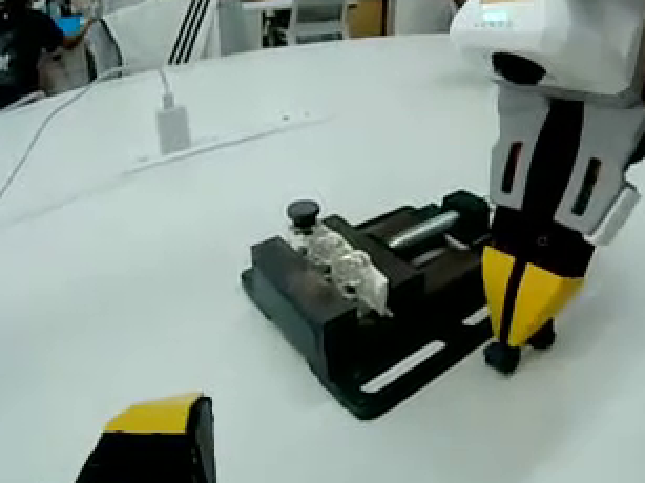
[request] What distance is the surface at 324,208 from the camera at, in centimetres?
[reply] Around 37.0 cm.
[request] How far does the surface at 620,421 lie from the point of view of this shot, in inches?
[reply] Maybe 6.7 in.
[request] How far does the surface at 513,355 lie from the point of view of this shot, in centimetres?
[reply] About 20.4 cm.
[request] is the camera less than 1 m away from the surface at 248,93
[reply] yes
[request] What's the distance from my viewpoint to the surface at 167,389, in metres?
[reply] It's 0.221 m away.
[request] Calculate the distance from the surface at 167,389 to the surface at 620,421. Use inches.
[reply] approx 9.2 in
